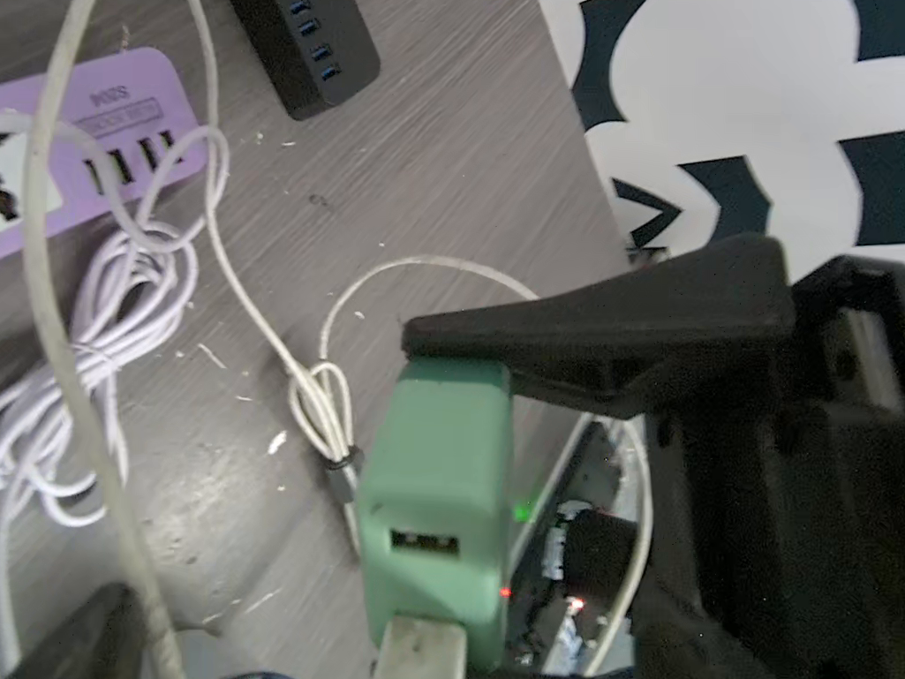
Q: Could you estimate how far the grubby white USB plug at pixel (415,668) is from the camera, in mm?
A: 90 mm
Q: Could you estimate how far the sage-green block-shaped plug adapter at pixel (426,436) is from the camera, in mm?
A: 99 mm
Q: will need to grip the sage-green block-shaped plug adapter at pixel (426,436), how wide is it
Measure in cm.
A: 2.4 cm
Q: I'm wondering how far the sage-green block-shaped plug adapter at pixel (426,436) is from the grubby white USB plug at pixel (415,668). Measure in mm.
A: 32 mm
